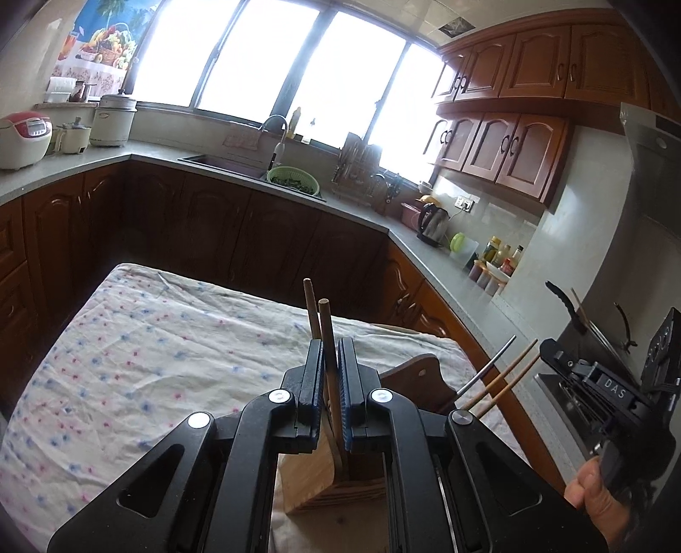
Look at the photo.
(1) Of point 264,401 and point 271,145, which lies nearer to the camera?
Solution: point 264,401
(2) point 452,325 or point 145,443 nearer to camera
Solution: point 145,443
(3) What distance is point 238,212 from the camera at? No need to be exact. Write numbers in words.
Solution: forty-six inches
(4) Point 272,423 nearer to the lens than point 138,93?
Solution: yes
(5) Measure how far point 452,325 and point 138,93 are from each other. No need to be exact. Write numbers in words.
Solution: ninety-eight inches
